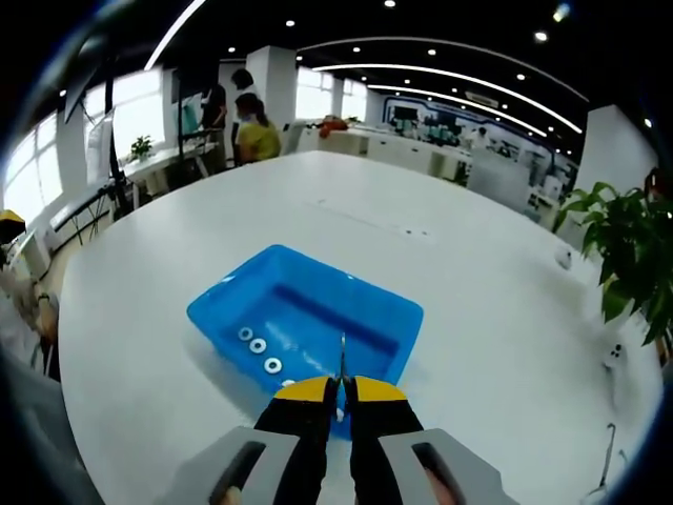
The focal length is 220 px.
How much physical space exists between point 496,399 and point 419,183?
683 millimetres

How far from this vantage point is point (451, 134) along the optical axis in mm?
3999

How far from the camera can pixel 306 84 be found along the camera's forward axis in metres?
3.903

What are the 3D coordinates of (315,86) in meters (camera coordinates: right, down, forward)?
(-0.576, -4.454, 4.087)

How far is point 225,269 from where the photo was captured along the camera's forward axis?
272 millimetres

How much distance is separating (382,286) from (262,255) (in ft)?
0.482

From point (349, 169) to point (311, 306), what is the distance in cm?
62.1

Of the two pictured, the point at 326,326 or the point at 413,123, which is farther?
the point at 413,123

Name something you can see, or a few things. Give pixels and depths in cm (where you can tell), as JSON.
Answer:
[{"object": "tweezers", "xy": [342, 359]}, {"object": "blue container", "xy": [379, 329], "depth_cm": 20.4}]

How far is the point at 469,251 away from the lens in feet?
1.179

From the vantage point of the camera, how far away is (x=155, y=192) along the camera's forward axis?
1896mm

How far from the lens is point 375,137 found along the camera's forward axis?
2297 millimetres

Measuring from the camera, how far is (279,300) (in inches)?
9.25

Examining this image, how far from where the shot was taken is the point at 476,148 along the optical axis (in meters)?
1.071

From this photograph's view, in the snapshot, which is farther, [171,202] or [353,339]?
[171,202]

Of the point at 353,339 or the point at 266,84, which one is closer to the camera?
the point at 353,339

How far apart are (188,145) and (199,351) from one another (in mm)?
2423

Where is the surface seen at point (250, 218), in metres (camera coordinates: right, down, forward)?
(-0.167, -0.094, 0.387)
